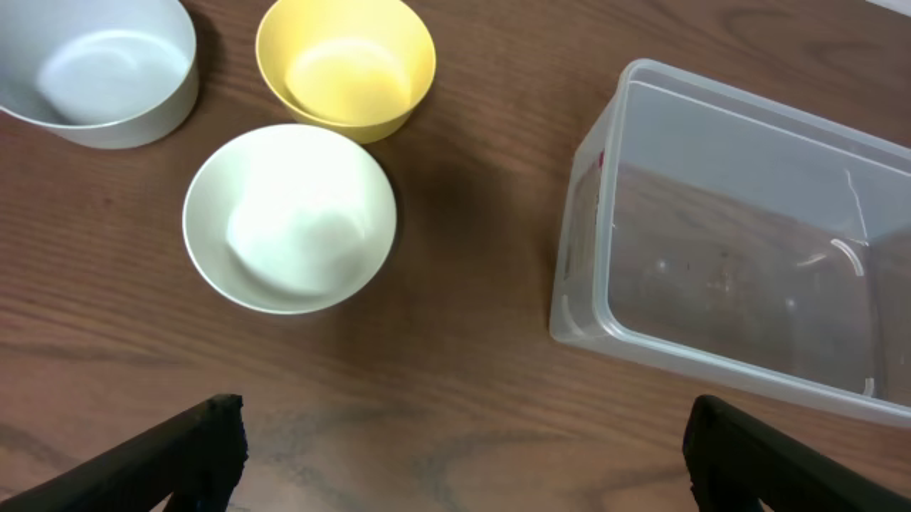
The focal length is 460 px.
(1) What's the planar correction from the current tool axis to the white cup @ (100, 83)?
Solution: 24.7 centimeters to the left, 4.1 centimeters up
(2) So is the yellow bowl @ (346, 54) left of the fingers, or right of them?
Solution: left
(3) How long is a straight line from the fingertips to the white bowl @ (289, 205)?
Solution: around 25.5 centimeters
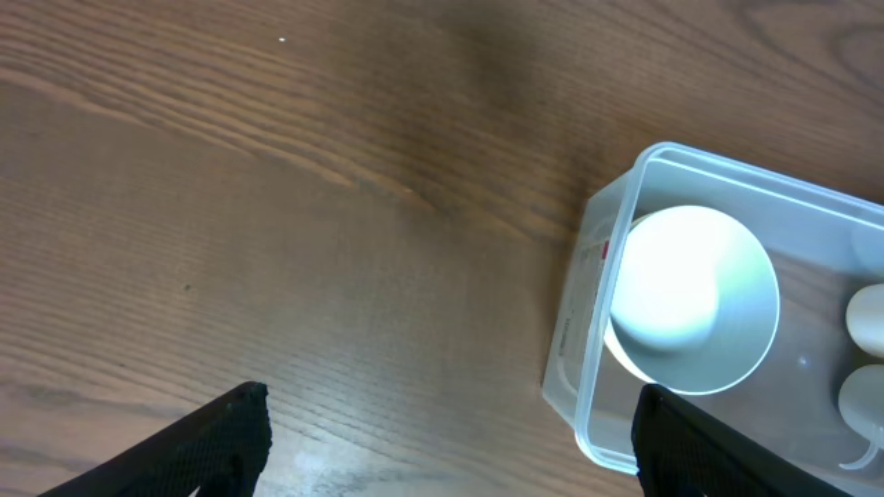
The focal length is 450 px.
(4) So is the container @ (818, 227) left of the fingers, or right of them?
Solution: right
